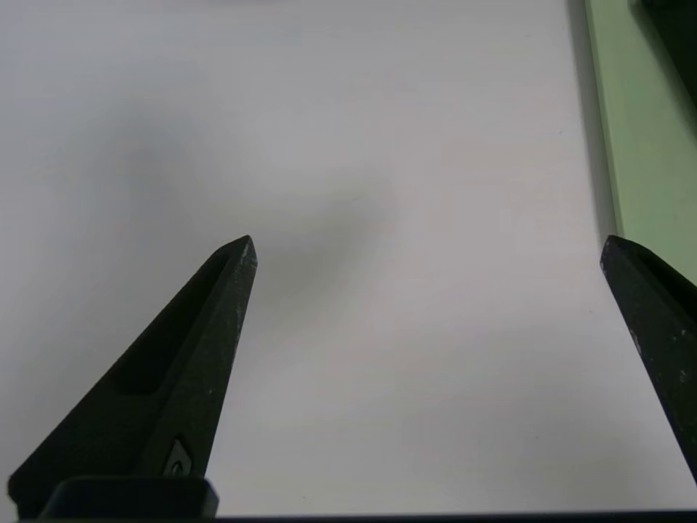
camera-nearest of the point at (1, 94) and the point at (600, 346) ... the point at (600, 346)
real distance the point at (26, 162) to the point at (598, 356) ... 367 mm
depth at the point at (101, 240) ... 302 mm
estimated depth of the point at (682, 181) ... 249 mm
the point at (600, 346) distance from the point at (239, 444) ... 217 mm
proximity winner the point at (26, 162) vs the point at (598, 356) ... the point at (598, 356)
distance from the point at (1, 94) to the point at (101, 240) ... 117 mm
